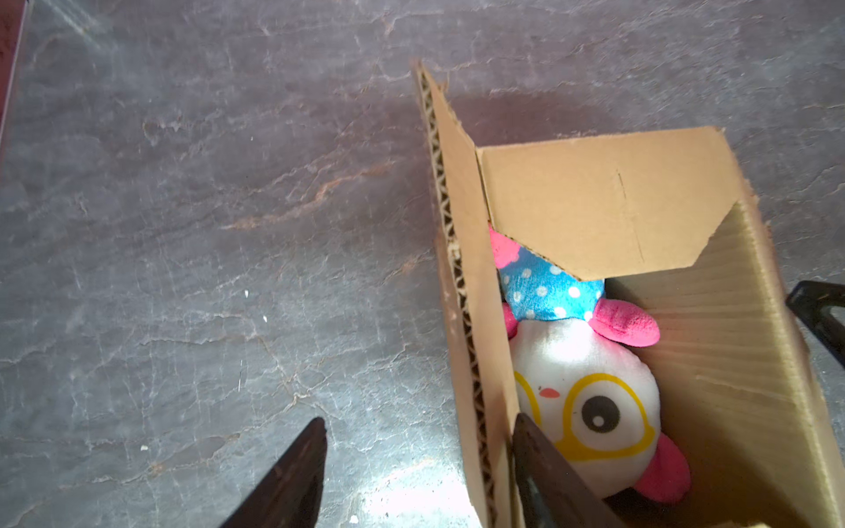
> Which side edge of the frame is the plush toy @ [588, 393] closest to: right or left?
right
> If a hand at the photo's centre retreats from the box @ [652, 196], does it go right or left?
left
